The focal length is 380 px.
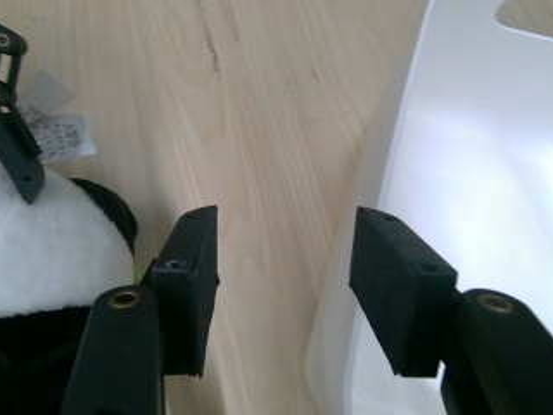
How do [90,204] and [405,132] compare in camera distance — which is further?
[405,132]

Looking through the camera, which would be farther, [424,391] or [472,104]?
[472,104]

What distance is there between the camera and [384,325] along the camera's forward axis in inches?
3.30

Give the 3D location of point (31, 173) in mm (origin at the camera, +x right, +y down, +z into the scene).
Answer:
(-109, -15, 159)

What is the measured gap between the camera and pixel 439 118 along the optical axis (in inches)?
12.63

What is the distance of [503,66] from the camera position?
0.903 feet

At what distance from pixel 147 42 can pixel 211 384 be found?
0.290 metres

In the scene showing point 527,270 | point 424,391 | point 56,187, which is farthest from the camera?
point 527,270

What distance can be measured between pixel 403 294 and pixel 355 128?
0.829 feet

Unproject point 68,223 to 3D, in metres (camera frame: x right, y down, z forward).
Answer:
(-0.099, 0.008, 0.170)

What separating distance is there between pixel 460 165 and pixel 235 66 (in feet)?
0.665

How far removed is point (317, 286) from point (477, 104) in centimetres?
19.7

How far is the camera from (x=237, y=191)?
11.36 inches

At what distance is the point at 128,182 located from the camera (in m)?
0.286

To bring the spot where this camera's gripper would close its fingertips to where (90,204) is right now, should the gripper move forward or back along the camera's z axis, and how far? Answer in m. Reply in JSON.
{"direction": "forward", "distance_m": 0.074}

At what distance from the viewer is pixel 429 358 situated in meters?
0.076

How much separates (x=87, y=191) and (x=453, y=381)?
0.640ft

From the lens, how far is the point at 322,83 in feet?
1.068

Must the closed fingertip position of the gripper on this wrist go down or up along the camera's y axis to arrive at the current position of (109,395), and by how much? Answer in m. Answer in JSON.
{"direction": "down", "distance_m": 0.018}

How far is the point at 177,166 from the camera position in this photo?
0.960ft

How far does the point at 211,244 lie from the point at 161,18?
326 mm

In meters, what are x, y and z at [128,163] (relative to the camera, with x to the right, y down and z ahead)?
(-0.118, -0.035, 0.291)

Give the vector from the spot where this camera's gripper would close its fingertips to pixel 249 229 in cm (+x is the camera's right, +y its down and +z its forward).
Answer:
(-2.1, 1.0, 16.6)

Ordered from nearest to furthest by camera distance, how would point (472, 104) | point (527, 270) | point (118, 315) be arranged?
1. point (118, 315)
2. point (527, 270)
3. point (472, 104)

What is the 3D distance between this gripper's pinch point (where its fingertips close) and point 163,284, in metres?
0.049

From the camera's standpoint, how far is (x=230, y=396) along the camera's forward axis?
0.792 ft

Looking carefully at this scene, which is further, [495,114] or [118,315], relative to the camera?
[495,114]
